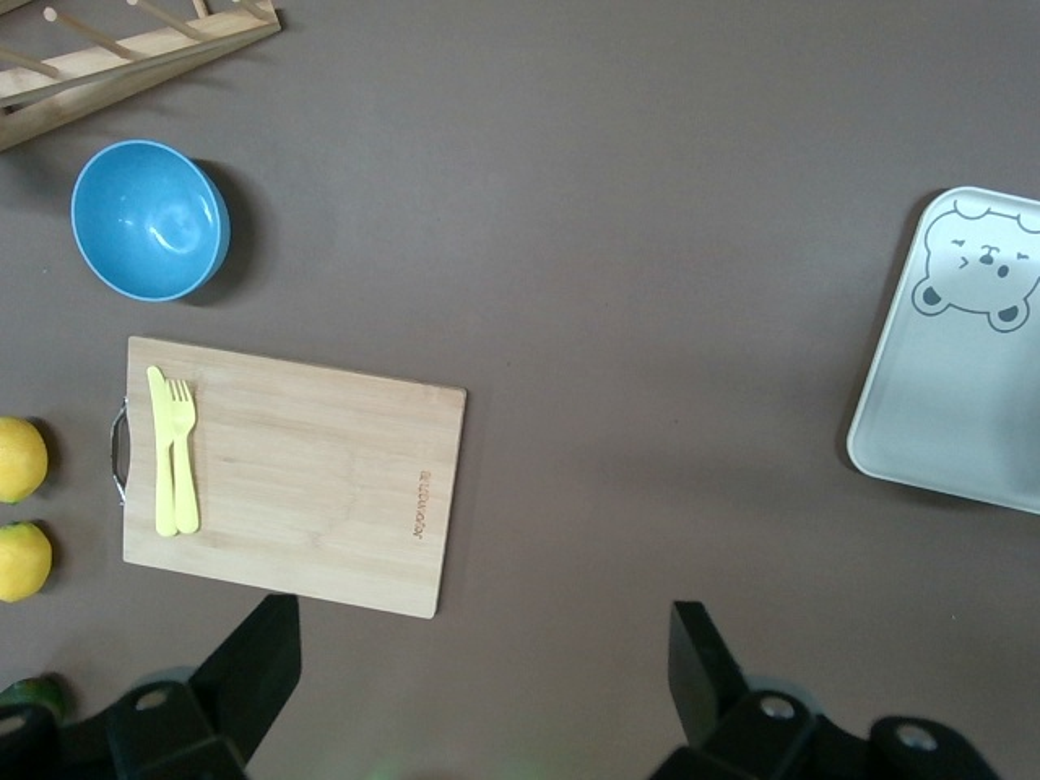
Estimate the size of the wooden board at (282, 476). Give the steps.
Actual size ≈ 32.4 cm
Edges: (131, 452), (448, 504)
Size in the image = √((448 − 131)² + (504 − 452)²) = 321 px
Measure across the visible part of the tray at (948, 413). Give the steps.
Actual size ≈ 26.9 cm
Edges: (940, 491), (1003, 193)
Size in the image = √((1003 − 940)² + (491 − 193)²) = 305 px
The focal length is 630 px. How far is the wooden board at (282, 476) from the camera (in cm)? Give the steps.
Depth = focal length × actual size / size in the image = 630 × 32.4 / 321 = 63.6 cm
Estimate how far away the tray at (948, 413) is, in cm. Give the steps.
Depth = focal length × actual size / size in the image = 630 × 26.9 / 305 = 55.6 cm
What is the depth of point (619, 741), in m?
0.664
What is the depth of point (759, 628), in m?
0.630
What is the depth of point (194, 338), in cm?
61.1
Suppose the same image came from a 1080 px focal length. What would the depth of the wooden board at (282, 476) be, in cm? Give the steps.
Depth = focal length × actual size / size in the image = 1080 × 32.4 / 321 = 109.0 cm
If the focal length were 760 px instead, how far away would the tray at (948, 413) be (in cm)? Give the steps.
Depth = focal length × actual size / size in the image = 760 × 26.9 / 305 = 67.0 cm
